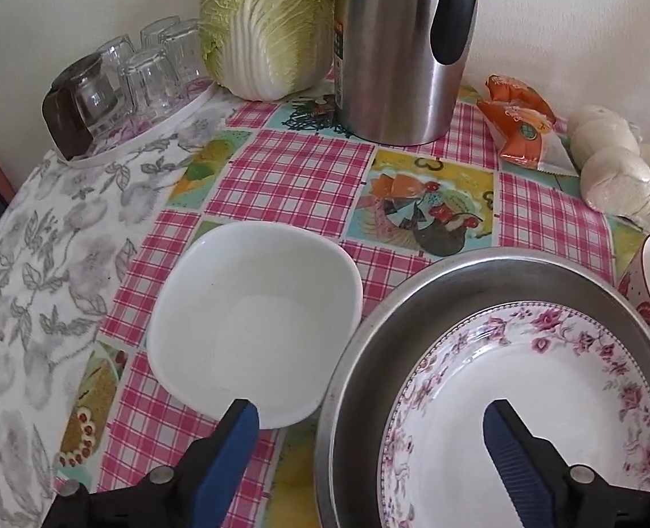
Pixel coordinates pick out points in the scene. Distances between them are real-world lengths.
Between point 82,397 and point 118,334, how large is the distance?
0.195 ft

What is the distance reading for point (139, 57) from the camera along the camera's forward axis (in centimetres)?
31.0

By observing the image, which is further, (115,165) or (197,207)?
(115,165)

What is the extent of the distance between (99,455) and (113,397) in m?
0.045

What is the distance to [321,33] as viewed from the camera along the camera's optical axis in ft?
0.974

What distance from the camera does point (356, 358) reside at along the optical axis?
0.496 feet

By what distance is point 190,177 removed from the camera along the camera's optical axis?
0.312m

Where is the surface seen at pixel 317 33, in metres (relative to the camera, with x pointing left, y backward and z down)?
(0.015, -0.294, -0.231)

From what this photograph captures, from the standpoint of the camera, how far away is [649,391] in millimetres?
129

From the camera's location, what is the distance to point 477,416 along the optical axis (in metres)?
0.163

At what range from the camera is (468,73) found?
40.3 cm

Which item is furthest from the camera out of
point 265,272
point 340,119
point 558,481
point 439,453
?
point 340,119

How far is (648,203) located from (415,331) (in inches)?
11.60

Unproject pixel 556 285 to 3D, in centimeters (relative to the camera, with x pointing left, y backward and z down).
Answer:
(-13.9, -17.8, 0.9)

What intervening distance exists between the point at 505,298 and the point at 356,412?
0.332ft

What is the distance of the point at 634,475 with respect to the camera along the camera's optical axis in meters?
0.115

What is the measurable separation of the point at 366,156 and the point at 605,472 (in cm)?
31.7

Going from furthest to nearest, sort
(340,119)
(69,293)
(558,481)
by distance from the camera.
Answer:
1. (340,119)
2. (69,293)
3. (558,481)

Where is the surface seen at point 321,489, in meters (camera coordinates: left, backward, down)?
(0.004, -0.122, 0.092)

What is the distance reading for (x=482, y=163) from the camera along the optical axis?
30.5 cm

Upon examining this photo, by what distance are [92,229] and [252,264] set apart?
0.209m

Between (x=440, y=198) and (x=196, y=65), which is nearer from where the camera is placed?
(x=440, y=198)
